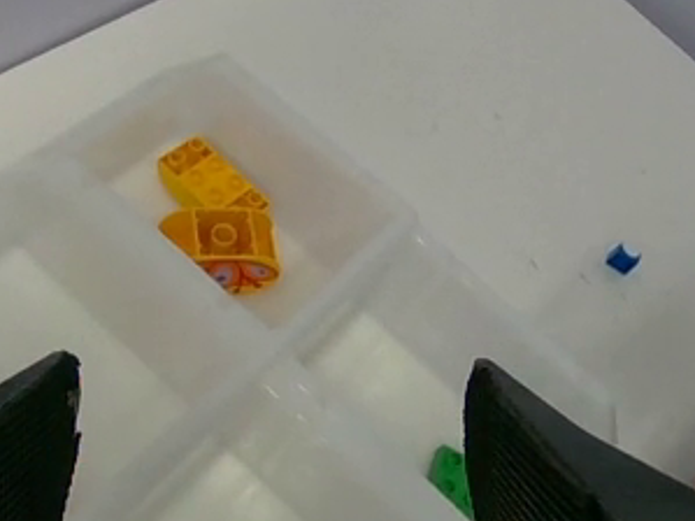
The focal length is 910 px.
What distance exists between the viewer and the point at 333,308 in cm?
43.5

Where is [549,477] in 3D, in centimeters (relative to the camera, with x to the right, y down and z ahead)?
(2.1, 2.3, 9.8)

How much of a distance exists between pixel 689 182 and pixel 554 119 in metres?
0.112

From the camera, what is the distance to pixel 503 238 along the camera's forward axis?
0.598m

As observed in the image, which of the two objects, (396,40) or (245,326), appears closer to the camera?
(245,326)

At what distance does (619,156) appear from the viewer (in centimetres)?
67.5

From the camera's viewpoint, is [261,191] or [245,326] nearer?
[245,326]

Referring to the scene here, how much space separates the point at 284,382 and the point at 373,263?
0.081m

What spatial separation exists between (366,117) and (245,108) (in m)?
0.135

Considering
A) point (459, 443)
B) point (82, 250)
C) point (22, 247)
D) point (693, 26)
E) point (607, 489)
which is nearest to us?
point (607, 489)

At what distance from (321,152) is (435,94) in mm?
191

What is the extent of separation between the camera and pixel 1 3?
1.624 feet

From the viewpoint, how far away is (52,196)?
426mm

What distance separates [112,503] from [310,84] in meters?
0.343

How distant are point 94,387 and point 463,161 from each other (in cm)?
29.6

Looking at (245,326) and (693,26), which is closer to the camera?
(245,326)

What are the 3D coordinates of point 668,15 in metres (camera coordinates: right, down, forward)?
(0.279, -0.214, 0.804)

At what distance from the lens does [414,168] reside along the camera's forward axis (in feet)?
1.984

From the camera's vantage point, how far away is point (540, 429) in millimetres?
111

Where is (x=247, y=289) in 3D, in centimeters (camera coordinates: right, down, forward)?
(-5.6, 1.6, 50.3)

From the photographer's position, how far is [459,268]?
1.563 ft

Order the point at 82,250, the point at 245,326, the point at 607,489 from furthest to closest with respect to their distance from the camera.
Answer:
1. the point at 82,250
2. the point at 245,326
3. the point at 607,489

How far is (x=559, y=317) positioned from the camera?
1.905 ft
